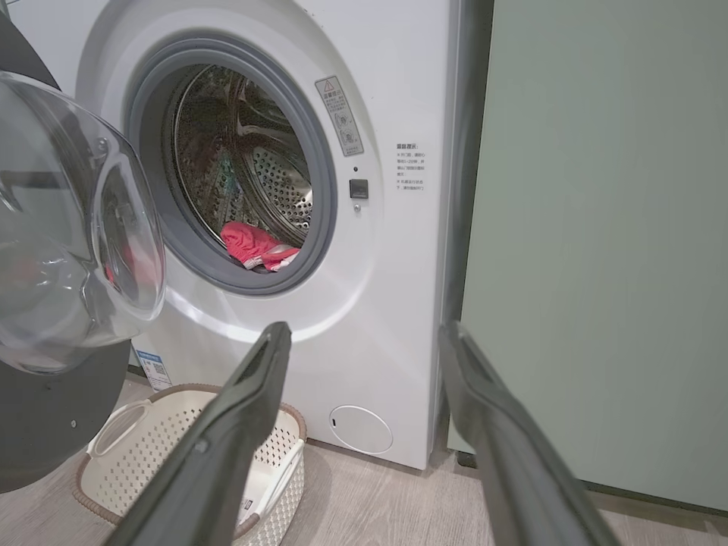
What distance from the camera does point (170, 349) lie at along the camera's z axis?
2.365 ft

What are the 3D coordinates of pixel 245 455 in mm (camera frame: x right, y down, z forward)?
(-25, 38, 73)

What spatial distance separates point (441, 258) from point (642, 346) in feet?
0.835

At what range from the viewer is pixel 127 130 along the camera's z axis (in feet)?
1.801

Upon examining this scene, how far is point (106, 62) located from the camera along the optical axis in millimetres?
515

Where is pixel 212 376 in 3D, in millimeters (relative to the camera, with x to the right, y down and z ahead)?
(-295, 202, 707)

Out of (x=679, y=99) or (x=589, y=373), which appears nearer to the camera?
(x=679, y=99)

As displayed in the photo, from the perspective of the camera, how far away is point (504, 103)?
14.65 inches

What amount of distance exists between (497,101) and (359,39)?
150 mm

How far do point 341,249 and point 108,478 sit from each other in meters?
0.507

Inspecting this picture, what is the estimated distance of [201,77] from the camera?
1.755ft

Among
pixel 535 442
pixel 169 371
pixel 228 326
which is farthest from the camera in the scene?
pixel 169 371

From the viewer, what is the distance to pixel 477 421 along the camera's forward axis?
0.077 meters

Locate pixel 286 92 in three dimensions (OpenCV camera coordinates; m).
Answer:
(-0.090, -0.209, 0.446)

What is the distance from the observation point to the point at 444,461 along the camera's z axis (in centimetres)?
66.9

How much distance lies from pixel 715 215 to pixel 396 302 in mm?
338

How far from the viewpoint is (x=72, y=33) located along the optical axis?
508 mm

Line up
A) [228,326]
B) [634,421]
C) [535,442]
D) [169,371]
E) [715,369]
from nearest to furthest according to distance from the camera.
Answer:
[535,442], [715,369], [634,421], [228,326], [169,371]

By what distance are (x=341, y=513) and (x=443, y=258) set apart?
1.501 ft

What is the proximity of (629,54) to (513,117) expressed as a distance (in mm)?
103

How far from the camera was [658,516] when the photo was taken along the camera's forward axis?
554mm

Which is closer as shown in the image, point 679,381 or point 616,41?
point 616,41

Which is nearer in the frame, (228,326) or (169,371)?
(228,326)
